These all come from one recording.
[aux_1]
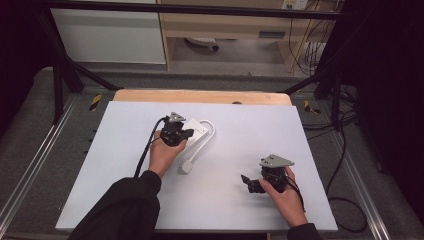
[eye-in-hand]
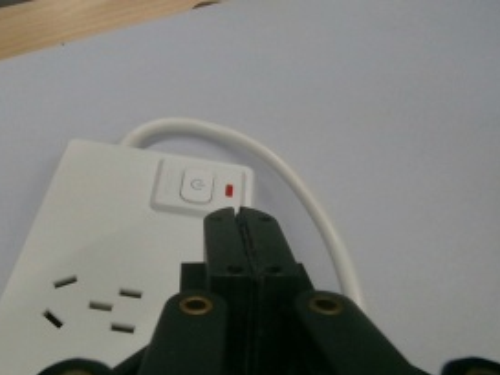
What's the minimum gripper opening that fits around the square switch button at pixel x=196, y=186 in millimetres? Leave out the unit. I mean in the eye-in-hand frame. 12
